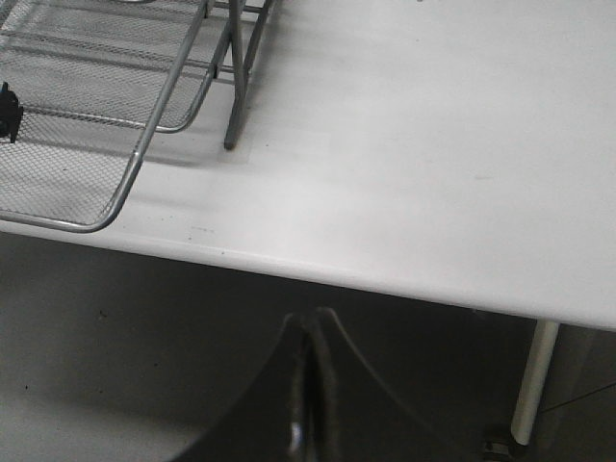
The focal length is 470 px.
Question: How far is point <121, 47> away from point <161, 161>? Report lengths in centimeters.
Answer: distance from point <121, 47> to point <161, 161> is roughly 16.0 centimeters

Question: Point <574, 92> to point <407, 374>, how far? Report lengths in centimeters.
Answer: The distance of point <574, 92> from point <407, 374> is about 79.9 centimeters.

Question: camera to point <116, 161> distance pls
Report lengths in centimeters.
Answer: The distance from the camera to point <116, 161> is 44.9 centimeters.

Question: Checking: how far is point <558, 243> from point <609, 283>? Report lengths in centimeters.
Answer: The distance from point <558, 243> to point <609, 283> is 4.9 centimeters.

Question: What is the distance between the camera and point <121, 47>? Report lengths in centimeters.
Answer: Point <121, 47> is at a depth of 51.7 centimeters.

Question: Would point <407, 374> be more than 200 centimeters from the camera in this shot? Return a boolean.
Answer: False

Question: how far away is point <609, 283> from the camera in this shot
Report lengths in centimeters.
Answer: In camera coordinates, point <609, 283> has a depth of 40.0 centimeters.

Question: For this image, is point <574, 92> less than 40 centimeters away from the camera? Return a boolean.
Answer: False

